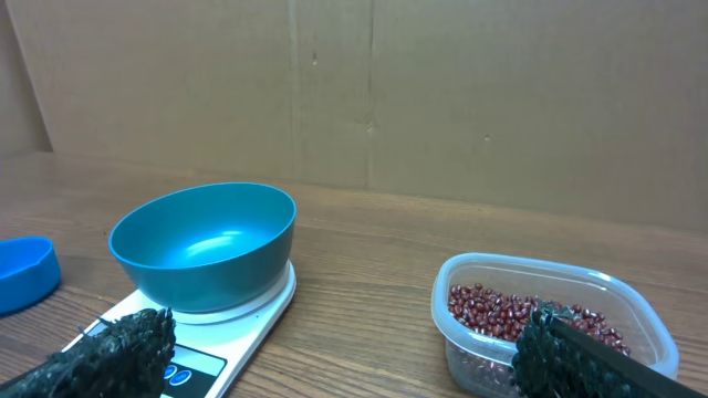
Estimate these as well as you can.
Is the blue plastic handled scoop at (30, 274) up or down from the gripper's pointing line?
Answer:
You'd move down.
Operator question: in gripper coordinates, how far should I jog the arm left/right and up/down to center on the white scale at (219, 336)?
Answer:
It's 116 millimeters left and 170 millimeters down.
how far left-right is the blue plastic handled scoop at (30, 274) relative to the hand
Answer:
Estimate: 334 millimeters left.
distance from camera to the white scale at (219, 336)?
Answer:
Approximately 312 millimeters.
